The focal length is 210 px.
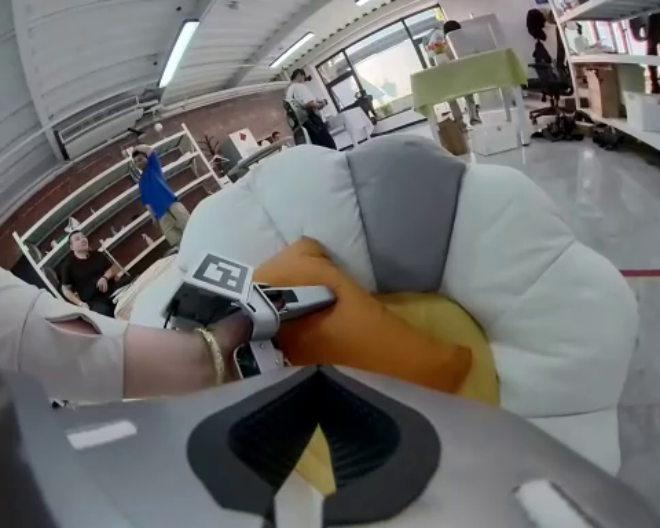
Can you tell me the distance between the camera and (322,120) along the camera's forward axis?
2.544m

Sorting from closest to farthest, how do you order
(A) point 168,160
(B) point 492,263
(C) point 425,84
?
(B) point 492,263 → (C) point 425,84 → (A) point 168,160

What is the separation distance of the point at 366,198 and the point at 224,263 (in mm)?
296

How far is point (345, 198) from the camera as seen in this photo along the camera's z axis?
0.410 m

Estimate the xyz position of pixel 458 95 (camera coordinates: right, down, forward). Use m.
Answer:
(0.968, -1.256, 1.155)

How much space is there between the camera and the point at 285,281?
0.315 metres

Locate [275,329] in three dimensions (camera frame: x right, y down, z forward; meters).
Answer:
(-0.053, 0.064, 0.194)

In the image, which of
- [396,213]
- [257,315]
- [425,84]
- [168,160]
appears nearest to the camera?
[257,315]

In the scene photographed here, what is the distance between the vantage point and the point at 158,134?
2626 mm

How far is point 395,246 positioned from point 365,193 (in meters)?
0.123

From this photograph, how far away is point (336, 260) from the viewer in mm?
422

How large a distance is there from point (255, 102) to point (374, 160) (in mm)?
5645

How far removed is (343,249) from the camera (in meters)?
0.419

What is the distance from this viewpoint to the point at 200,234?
1.287 ft

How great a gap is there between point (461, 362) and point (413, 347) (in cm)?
7.0

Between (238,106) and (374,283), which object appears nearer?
(374,283)

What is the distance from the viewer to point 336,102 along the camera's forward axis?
191.22 inches

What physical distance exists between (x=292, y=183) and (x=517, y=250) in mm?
417

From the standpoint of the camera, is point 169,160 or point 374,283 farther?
point 169,160

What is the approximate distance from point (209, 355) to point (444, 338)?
320 millimetres

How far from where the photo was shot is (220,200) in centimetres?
41.7

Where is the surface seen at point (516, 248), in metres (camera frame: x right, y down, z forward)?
(0.269, -0.023, 0.242)

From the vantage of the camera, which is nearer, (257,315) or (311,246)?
(257,315)
